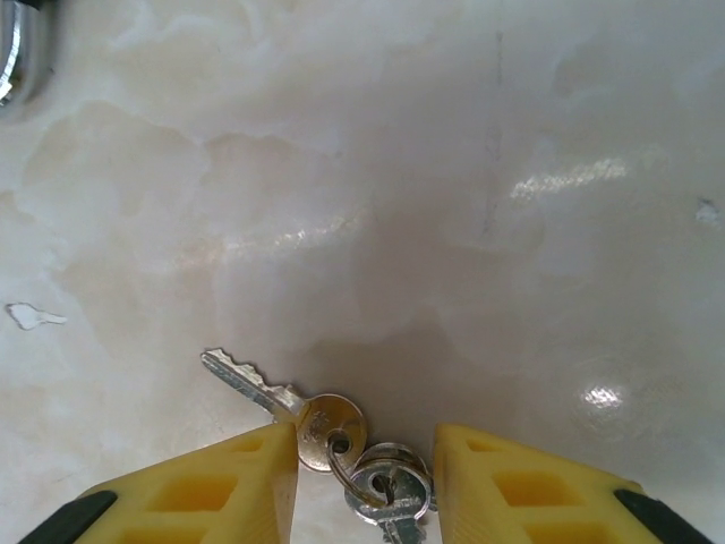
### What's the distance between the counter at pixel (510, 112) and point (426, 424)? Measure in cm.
About 6.7 cm.

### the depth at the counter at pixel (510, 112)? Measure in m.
Close to 0.086 m.

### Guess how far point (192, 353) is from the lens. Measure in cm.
Roughly 10.6 cm from the viewpoint.

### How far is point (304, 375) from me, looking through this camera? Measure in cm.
Somewhere near 10.2 cm.

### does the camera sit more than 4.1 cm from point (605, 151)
yes

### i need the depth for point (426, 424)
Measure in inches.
Somewhere near 3.9 in.

